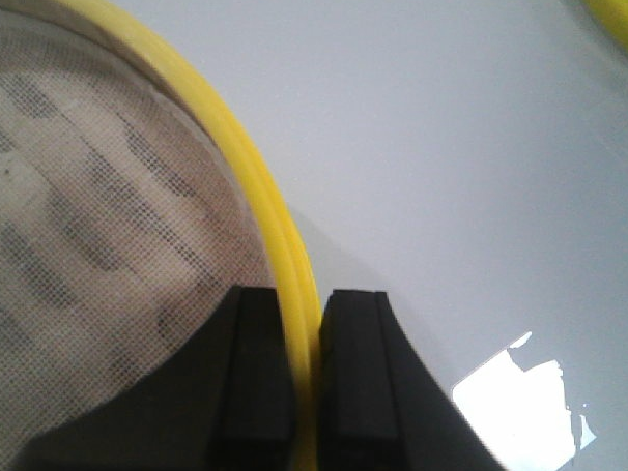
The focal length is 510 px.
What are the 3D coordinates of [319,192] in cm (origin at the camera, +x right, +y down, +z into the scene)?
(0.3, -2.1, 24.1)

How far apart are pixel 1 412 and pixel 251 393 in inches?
4.15

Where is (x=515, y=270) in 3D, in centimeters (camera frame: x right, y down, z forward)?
(9.3, 1.6, 23.8)

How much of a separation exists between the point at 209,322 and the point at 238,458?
0.102 feet

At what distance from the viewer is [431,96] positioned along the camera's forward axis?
0.253 meters

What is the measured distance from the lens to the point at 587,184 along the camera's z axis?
0.811 feet

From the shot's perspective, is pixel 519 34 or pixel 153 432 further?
pixel 519 34

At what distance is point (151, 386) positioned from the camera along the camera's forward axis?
0.078m

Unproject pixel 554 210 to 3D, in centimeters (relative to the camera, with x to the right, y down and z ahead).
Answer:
(11.4, -1.2, 24.4)

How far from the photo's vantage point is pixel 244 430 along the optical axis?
2.90 inches

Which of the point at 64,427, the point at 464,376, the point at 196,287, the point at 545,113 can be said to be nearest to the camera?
the point at 64,427

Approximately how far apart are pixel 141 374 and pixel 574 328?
188 millimetres

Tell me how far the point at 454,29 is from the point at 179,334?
8.20 inches

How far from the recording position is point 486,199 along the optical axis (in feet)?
0.800

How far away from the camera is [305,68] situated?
0.253 m

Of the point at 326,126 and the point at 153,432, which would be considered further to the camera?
the point at 326,126

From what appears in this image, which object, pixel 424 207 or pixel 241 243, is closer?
pixel 241 243

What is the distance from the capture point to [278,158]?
24.4 centimetres

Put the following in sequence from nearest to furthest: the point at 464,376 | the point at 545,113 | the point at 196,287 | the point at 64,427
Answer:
the point at 64,427 < the point at 196,287 < the point at 464,376 < the point at 545,113

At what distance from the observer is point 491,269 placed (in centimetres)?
23.7

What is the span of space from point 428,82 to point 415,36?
1.03 inches

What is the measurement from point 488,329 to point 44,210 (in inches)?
7.28

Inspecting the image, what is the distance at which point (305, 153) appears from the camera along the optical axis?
9.63 inches
